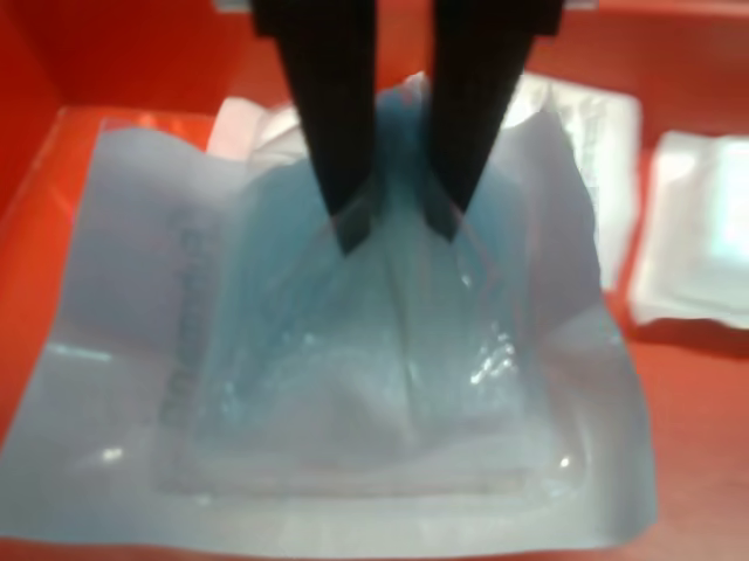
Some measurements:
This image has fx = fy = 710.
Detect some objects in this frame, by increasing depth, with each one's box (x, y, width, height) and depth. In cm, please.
1. white packet: [630, 132, 119, 196]; 21.7 cm
2. white packet: [207, 72, 434, 218]; 23.1 cm
3. red plastic bin: [0, 0, 749, 561]; 27.3 cm

